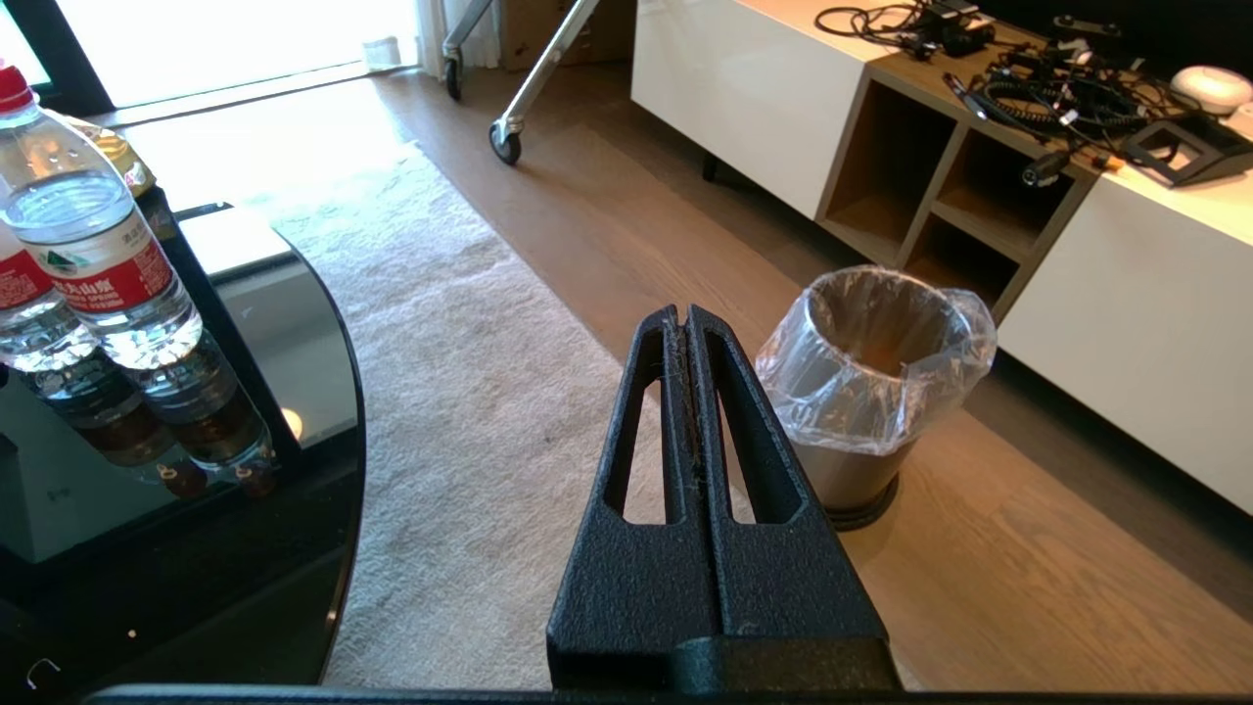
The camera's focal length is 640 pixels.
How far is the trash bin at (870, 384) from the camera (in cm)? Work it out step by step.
True size: about 20.0 cm
Edges: (783, 319), (926, 426)
Apparent size = sqrt((926 - 783)^2 + (426 - 319)^2) = 179 px
Depth = focal length * true size / apparent size = 640 * 20.0 / 179 = 71.5 cm
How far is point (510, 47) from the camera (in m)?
1.924
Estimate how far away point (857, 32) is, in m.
1.075
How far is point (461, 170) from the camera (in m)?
1.459
